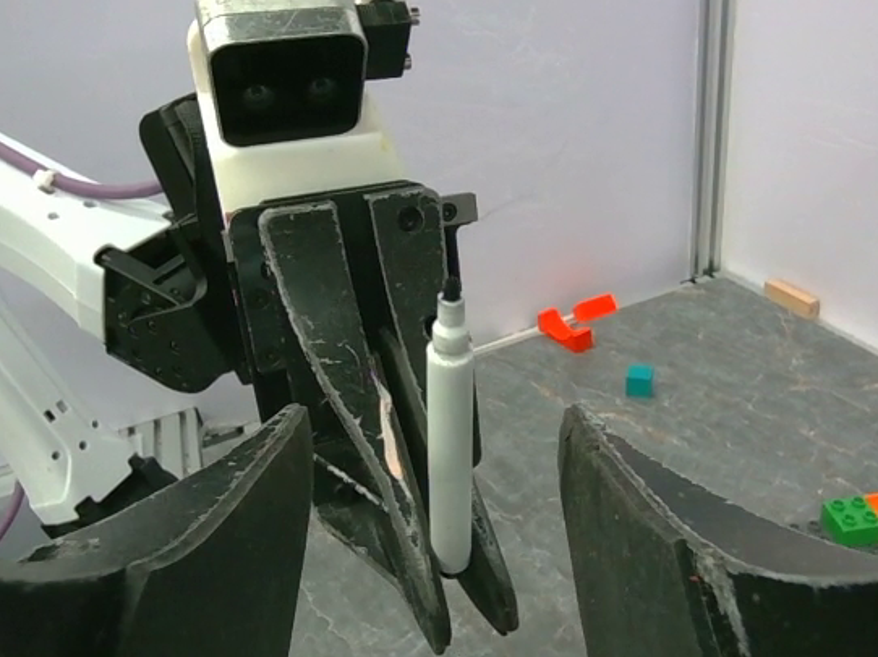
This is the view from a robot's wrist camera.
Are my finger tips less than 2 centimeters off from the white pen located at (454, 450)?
yes
